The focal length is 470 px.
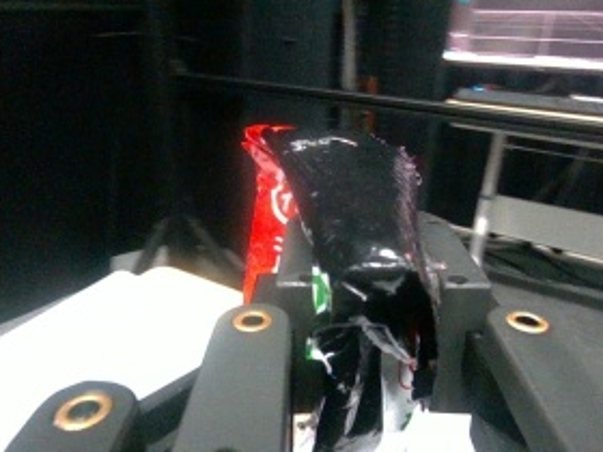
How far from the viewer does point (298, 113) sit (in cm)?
157.9

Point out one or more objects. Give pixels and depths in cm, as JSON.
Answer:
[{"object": "crumpled packet", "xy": [349, 229], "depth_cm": 8.0}]

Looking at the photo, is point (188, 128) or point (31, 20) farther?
point (188, 128)

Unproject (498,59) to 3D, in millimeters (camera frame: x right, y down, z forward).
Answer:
(649, -550, 1517)

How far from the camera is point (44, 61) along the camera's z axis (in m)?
1.19

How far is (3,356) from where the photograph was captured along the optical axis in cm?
53.2

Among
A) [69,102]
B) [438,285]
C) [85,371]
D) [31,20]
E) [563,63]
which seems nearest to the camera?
[438,285]

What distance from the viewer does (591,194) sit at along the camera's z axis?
1.79 meters

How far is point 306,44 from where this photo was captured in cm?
153.5

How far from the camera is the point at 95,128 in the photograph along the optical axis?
1386 mm

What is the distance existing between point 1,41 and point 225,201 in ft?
2.68

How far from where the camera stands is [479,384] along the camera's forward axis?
75mm

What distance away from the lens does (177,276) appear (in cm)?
71.3

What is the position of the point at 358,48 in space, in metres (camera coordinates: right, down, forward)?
(0.221, -0.685, 1.797)

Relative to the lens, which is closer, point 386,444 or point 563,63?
point 386,444

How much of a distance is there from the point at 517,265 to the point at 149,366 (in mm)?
1884

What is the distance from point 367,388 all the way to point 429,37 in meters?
1.89

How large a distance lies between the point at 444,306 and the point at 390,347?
0.01 meters
